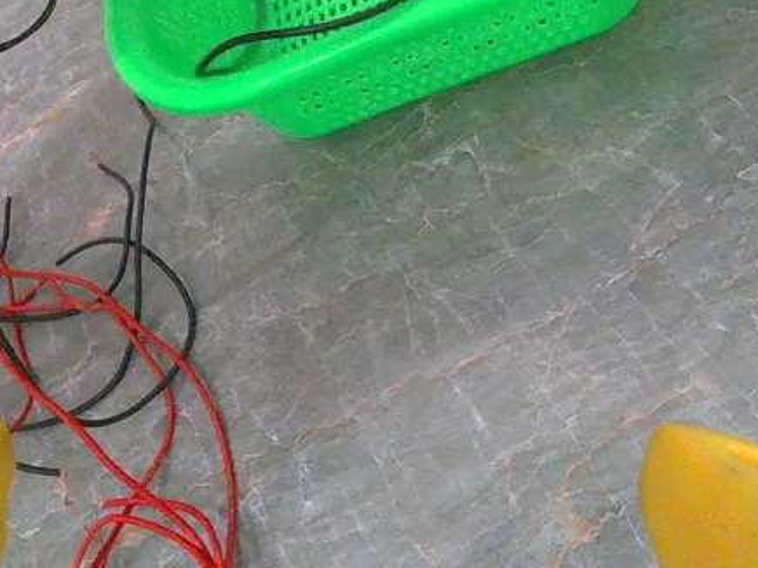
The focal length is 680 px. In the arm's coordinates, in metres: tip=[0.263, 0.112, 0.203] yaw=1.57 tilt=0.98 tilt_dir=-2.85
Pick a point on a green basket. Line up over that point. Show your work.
Green basket: pixel (183, 49)
Spot straight below the gripper: (534, 509)
Offset right in the picture ≈ -0.124 m
Offset up in the picture ≈ 0.198 m
Picture right, in the arm's axes = (cos(yaw), sin(yaw)) = (cos(1.57), sin(1.57)) = (0.001, 1.000)
Picture up, in the arm's axes = (-sin(yaw), cos(yaw)) = (-1.000, 0.001)
Move = offset right × picture right + offset up × picture up = -0.124 × (0.001, 1.000) + 0.198 × (-1.000, 0.001) = (-0.198, -0.124) m
Target = tip + move = (0.263, 0.112) + (-0.198, -0.124) = (0.065, -0.012) m
Distance to move = √((-0.198)² + (-0.124)²) = 0.234 m
Already lined up (within 0.02 m)? 0.234 ≥ 0.02, so no
